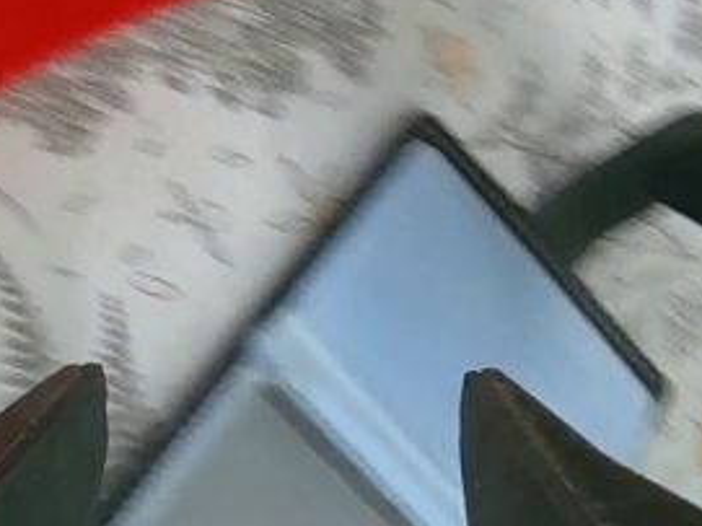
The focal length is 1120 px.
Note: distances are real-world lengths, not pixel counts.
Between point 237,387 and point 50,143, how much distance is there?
0.213ft

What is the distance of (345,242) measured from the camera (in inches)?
10.30

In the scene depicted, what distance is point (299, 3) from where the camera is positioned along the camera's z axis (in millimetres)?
268

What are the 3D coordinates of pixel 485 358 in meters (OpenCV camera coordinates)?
(0.033, 0.024, 0.277)

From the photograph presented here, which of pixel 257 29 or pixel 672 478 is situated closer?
pixel 257 29

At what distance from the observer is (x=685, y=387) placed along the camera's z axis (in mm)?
313

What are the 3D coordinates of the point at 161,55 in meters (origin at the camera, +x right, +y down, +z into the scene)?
(-0.042, -0.046, 0.246)

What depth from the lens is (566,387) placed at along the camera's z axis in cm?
28.8

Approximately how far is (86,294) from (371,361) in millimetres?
69

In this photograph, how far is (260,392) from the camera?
0.242m

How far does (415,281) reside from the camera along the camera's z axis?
0.270m

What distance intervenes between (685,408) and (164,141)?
0.164m

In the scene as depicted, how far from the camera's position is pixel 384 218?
26.9 cm

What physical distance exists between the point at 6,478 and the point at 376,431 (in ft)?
0.528

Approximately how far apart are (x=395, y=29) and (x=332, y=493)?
0.116 m

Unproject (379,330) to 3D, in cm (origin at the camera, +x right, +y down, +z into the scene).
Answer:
(0.6, 1.6, 26.2)

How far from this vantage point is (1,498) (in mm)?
96

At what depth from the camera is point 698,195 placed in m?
0.240

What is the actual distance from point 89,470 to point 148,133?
0.116m
